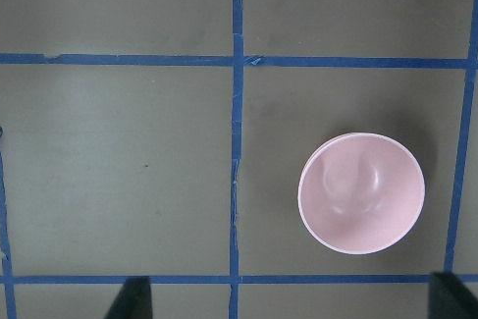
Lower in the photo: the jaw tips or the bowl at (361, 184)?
In the photo, the jaw tips appear lower than the bowl at (361, 184).
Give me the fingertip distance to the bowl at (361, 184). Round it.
Close to 0.33 meters.
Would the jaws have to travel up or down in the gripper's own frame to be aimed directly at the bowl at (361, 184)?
Move the gripper down.
